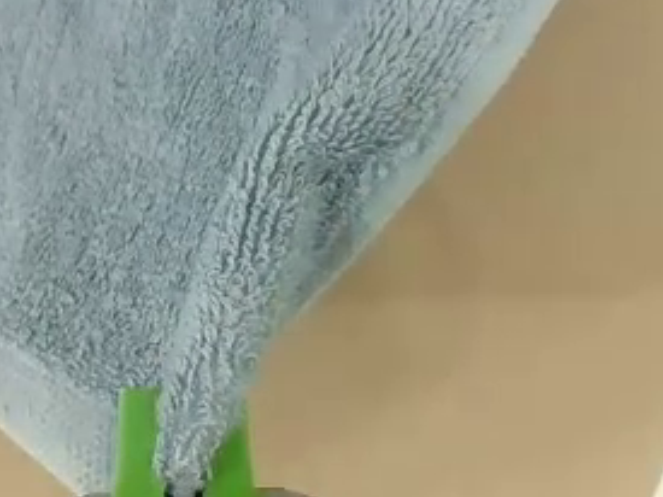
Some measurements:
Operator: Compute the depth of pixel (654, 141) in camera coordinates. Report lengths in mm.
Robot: 257
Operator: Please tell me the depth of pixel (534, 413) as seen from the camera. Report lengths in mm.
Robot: 291
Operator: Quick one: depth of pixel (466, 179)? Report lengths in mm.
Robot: 265
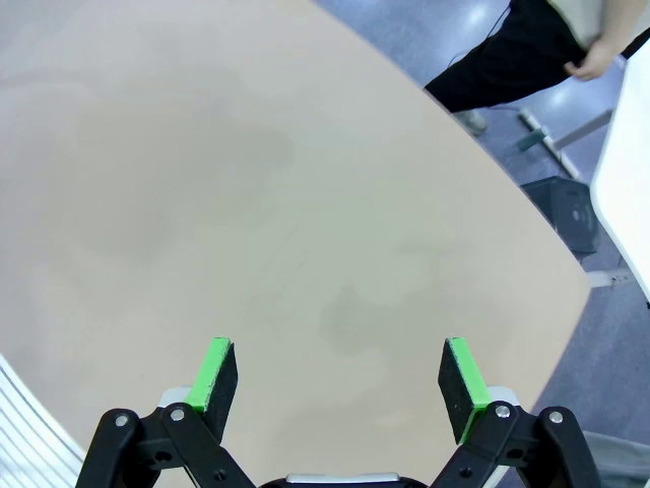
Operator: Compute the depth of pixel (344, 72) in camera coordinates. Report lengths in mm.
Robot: 421
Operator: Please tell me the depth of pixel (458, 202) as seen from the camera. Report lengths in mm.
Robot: 425
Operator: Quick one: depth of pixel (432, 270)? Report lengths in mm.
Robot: 403
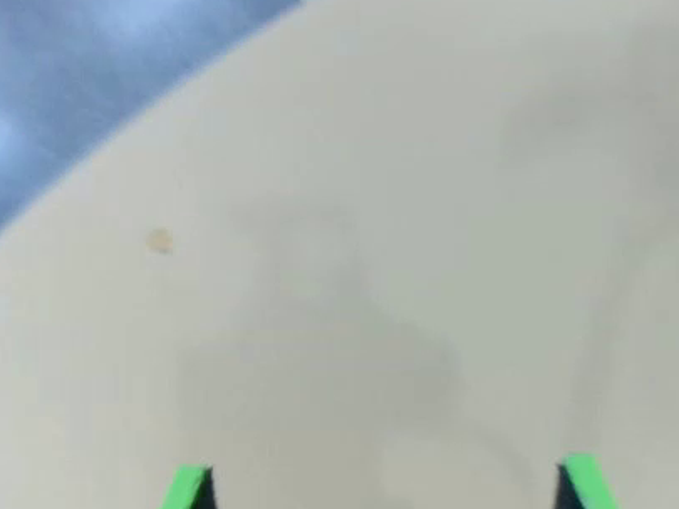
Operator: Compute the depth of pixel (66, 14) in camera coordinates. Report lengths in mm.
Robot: 1772
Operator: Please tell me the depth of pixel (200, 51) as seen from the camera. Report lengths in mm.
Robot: 1599
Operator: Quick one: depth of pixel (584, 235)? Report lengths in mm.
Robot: 353
